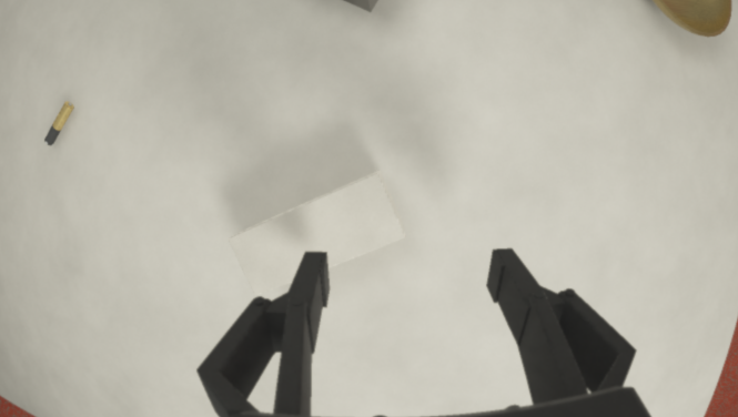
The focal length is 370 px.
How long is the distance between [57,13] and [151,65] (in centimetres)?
15.5

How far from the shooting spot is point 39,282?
0.270m

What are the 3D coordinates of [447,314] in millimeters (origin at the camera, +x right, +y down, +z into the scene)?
(54, 72, 242)

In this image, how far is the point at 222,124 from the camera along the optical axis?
0.234m

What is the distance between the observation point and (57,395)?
0.963ft

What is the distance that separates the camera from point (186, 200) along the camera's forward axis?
24.3 cm

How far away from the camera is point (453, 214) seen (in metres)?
0.232

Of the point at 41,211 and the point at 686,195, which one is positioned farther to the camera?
the point at 41,211

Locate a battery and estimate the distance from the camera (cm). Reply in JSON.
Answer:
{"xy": [59, 123], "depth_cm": 23.5}

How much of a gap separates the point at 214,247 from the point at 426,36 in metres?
0.204

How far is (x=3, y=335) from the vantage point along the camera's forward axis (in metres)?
0.292

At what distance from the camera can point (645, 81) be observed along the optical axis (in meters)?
0.208

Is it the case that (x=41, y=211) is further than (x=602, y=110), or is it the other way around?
(x=41, y=211)

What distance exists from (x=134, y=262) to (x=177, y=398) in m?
0.130

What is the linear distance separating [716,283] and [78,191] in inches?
22.36

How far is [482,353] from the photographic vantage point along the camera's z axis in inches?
9.63

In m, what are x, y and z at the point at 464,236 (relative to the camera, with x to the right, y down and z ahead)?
(0.062, 0.018, 0.234)
